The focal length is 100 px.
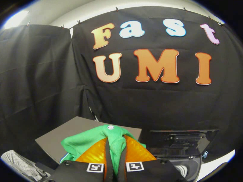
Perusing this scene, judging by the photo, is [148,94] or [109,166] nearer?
[109,166]

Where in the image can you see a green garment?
[89, 140]

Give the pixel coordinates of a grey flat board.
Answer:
(62,135)

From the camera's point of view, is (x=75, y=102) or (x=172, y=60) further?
(x=75, y=102)

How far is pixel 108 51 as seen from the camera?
84.3 cm

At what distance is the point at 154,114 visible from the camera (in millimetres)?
840

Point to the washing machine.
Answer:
[185,165]

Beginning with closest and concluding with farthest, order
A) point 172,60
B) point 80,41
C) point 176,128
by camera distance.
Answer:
point 172,60
point 176,128
point 80,41

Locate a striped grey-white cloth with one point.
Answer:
(17,162)

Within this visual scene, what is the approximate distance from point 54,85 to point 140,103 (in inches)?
33.22

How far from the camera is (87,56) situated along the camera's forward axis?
0.945 m

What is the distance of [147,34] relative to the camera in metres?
0.674

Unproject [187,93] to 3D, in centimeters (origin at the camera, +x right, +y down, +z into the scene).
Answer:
(56.2, 1.8, 67.7)

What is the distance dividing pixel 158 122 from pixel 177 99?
0.312 metres

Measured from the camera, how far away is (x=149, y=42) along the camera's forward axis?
0.688 metres

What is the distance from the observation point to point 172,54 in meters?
0.646

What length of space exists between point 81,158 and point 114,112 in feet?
3.156

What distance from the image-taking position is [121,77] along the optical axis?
86.9 cm

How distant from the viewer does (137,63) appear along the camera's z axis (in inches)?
30.77

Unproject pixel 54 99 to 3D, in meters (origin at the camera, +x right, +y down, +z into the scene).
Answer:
(-0.636, 0.084, 0.750)

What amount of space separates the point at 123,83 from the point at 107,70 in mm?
210
